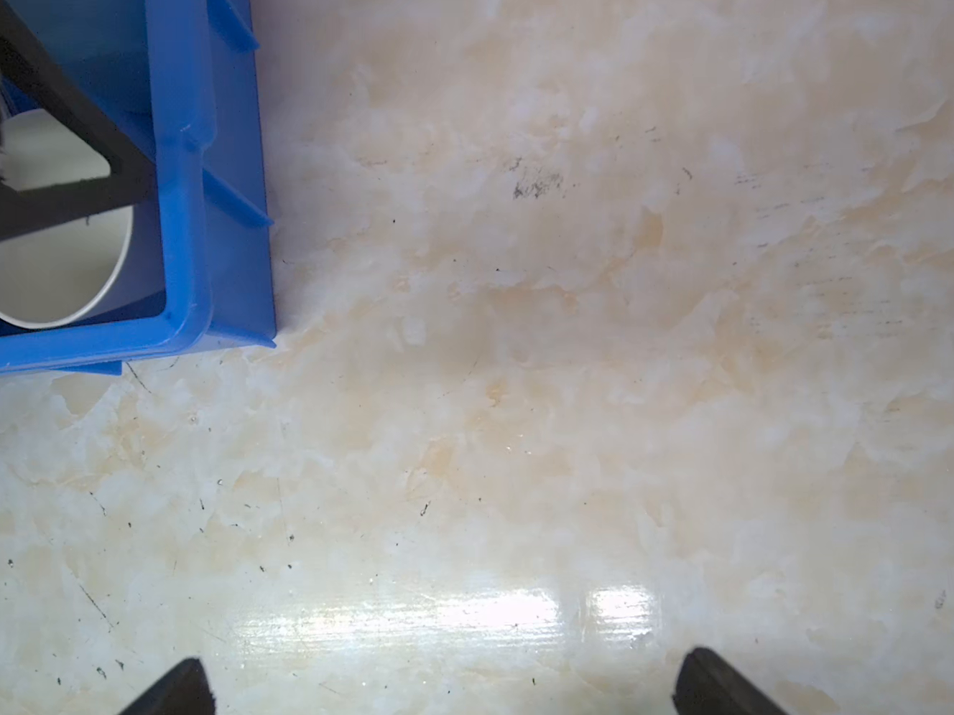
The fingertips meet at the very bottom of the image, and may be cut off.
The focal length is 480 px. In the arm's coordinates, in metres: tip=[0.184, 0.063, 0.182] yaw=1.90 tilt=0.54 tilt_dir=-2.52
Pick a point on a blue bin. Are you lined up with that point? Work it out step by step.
Blue bin: pixel (198, 243)
Going straight down, the gripper lands at: (493, 517)
Offset right in the image ~ -0.113 m
Offset up in the image ~ 0.117 m
Image right, in the arm's axes = (cos(yaw), sin(yaw)) = (cos(1.90), sin(1.90)) = (-0.323, 0.946)
Image up, in the arm's axes = (-sin(yaw), cos(yaw)) = (-0.946, -0.323)
Move = offset right * image right + offset up * image up = -0.113 * (-0.323, 0.946) + 0.117 * (-0.946, -0.323) = (-0.074, -0.145) m
Goal = tip + move = (0.184, 0.063) + (-0.074, -0.145) = (0.110, -0.082) m
Length of the move = sqrt((-0.074)**2 + (-0.145)**2) = 0.163 m
Lined up (within 0.02 m)? 0.163 >= 0.02, so no
